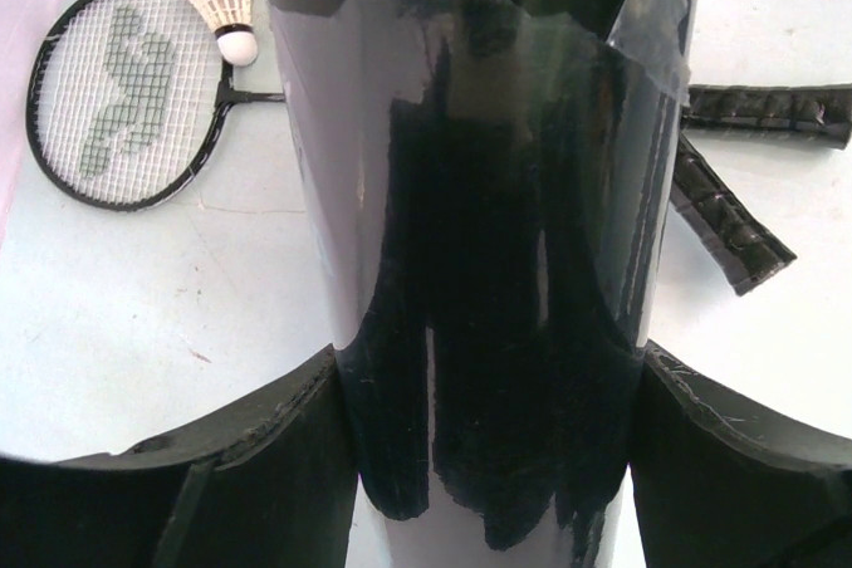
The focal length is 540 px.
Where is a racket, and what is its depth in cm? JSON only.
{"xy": [811, 112], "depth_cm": 26.3}
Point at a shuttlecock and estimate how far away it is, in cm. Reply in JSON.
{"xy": [226, 8], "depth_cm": 38.6}
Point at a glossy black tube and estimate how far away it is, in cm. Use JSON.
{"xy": [485, 89], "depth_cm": 6.8}
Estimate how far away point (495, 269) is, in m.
0.080
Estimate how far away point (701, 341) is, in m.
0.293
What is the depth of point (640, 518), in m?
0.121
